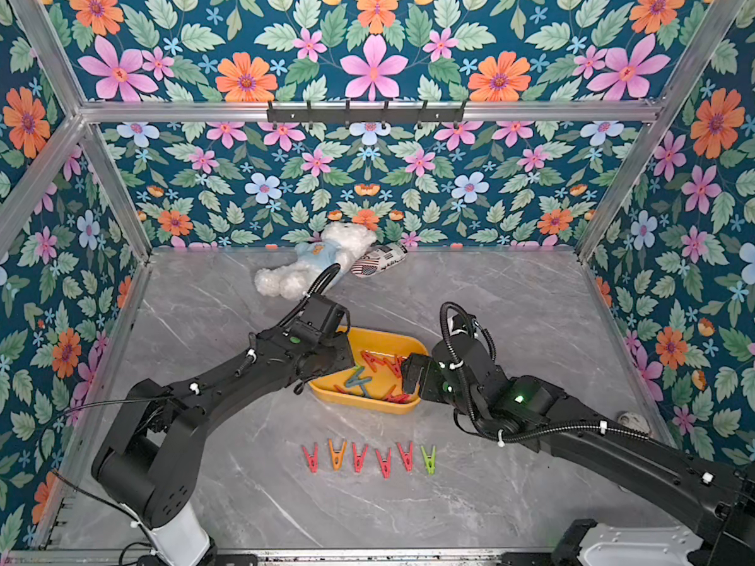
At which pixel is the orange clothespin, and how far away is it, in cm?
(337, 457), 87.2 cm
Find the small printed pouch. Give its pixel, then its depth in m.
(381, 255), 1.164 m
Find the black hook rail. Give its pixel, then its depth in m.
(310, 116), 0.950 m
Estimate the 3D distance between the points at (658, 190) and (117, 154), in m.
1.195
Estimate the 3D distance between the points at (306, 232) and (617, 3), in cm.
79.1
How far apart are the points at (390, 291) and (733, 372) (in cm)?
67.1
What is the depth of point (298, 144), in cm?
102.9
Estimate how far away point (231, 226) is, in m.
1.211
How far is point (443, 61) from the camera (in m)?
0.885
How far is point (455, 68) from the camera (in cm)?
89.6
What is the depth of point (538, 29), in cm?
83.8
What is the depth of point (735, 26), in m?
0.798
